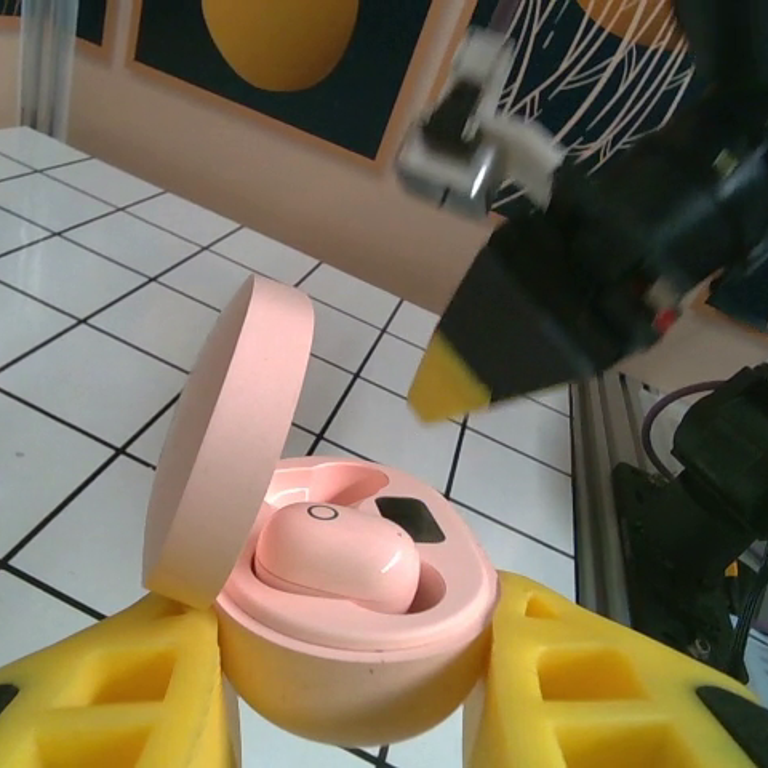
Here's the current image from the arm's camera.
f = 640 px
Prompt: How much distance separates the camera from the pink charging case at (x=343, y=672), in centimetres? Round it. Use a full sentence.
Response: In camera coordinates, the pink charging case at (x=343, y=672) has a depth of 7 centimetres.

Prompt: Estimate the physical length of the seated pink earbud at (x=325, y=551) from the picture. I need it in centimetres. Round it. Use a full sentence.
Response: The longest measurement of the seated pink earbud at (x=325, y=551) is around 2 centimetres.

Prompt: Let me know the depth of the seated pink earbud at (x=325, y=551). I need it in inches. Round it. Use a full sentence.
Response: The range from the camera to the seated pink earbud at (x=325, y=551) is 3 inches.

